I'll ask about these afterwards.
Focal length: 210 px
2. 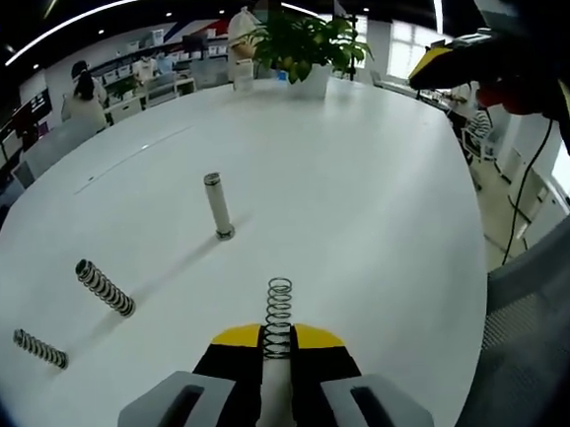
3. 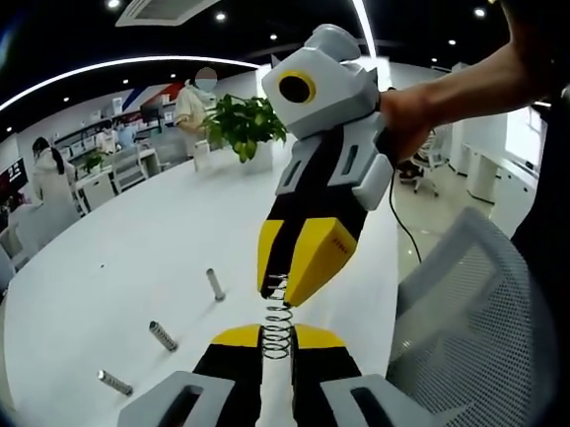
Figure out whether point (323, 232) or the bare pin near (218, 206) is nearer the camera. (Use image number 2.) the bare pin near (218, 206)
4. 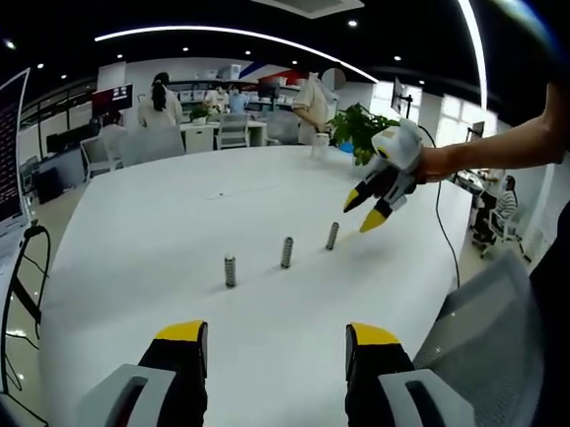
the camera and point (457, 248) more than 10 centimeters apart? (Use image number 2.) yes
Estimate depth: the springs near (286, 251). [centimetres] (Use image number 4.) approx. 32.8 centimeters
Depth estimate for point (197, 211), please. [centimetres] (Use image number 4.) approx. 48.7 centimeters
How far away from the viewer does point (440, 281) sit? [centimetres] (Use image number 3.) approx. 21.7 centimeters
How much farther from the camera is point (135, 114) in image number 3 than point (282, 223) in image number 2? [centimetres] 372.1 centimeters
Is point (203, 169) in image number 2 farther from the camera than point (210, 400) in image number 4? yes
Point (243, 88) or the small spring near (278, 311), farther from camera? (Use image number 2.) point (243, 88)
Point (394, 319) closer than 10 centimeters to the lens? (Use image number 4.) no
